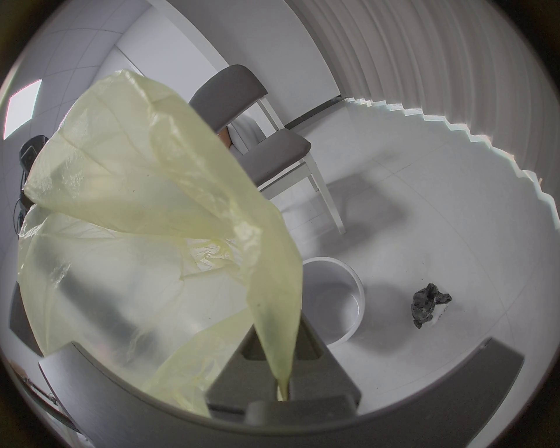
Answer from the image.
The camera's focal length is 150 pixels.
[INFO] depth of the surface at (401, 212): 0.539 metres.
[INFO] depth of the surface at (337, 135): 1.186 metres.
[INFO] depth of the surface at (298, 204): 0.935 metres.
[INFO] depth of the surface at (401, 305): 0.371 metres.
[INFO] depth of the surface at (410, 175): 0.592 metres.
